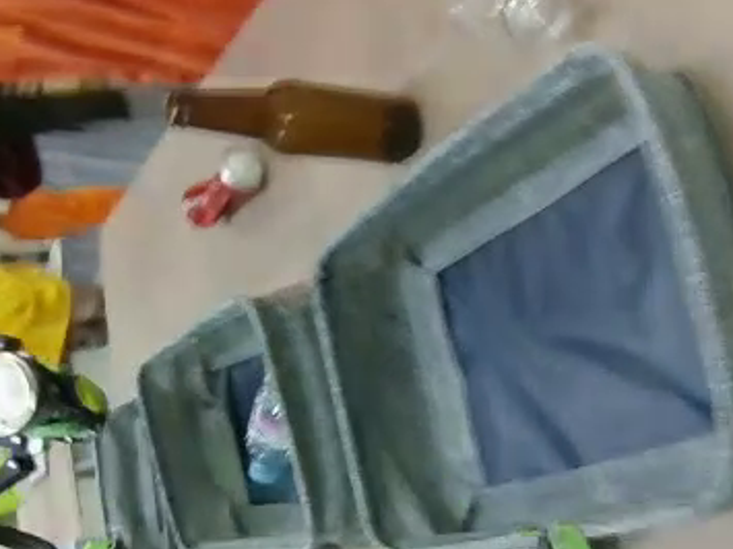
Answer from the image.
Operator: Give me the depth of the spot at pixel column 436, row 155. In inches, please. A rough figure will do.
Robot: It's 17 inches away.
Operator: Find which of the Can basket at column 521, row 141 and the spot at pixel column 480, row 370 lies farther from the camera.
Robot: The spot at pixel column 480, row 370, I'd say.
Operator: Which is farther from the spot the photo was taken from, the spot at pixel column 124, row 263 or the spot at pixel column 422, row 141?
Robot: The spot at pixel column 124, row 263, it's more distant.
